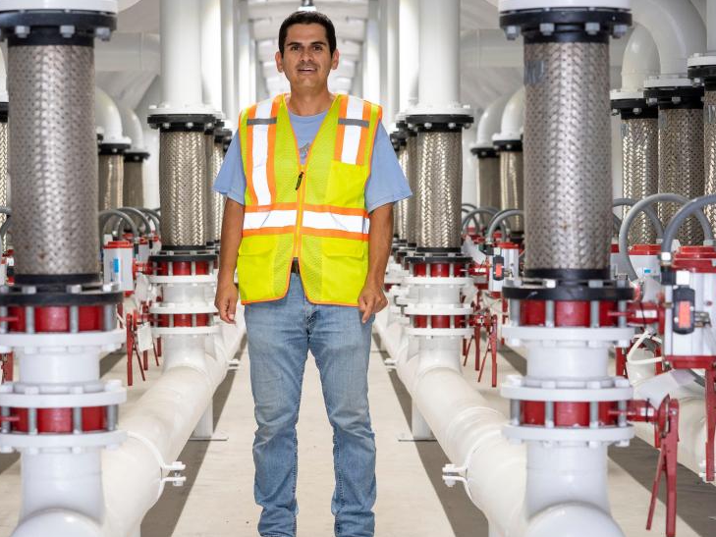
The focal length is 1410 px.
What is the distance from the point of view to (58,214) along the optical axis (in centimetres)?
317

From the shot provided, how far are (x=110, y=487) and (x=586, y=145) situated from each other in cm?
144

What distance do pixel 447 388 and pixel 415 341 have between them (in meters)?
1.39

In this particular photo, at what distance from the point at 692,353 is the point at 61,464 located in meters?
1.48

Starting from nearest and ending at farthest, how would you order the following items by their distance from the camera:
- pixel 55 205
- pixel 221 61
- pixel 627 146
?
pixel 55 205
pixel 627 146
pixel 221 61

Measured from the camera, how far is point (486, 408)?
5.00 metres

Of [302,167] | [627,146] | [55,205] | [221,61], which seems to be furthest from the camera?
[221,61]

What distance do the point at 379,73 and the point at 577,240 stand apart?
10.6 meters

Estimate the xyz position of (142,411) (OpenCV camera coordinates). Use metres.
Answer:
(-0.75, 0.50, 4.88)

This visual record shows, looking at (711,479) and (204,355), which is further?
(204,355)

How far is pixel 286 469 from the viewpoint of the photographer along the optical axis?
4.21m

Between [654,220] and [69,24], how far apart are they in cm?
250

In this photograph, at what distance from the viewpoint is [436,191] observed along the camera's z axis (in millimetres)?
7570

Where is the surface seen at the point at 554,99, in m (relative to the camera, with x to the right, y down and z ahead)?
(0.44, -0.38, 3.23)

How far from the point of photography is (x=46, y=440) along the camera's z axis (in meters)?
3.13

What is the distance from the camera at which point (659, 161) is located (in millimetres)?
6005

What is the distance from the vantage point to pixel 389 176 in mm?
4085

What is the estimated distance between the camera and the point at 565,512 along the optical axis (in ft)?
10.2

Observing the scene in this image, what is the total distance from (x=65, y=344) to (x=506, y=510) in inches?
45.7

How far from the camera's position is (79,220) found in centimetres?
321

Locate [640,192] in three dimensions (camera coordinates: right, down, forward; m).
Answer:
(1.31, -0.35, 6.63)

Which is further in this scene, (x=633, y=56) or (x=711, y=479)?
(x=633, y=56)

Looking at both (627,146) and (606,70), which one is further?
(627,146)
